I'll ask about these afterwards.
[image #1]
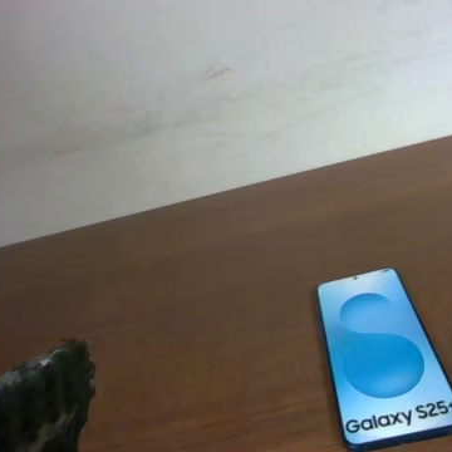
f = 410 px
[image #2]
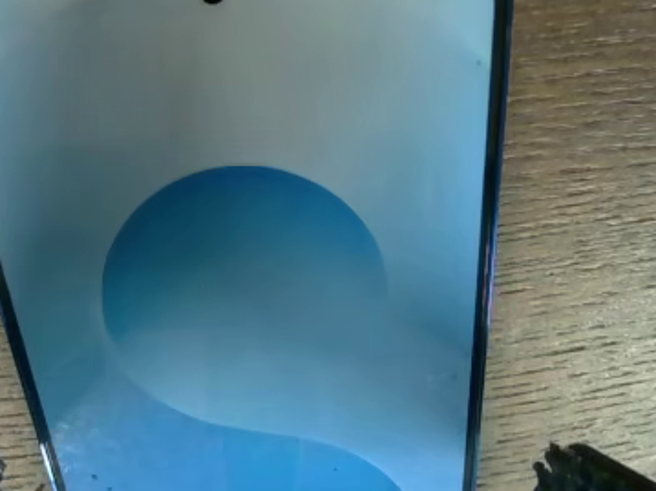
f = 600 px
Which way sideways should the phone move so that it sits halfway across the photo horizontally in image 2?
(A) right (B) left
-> (A)
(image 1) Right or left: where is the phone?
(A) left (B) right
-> (B)
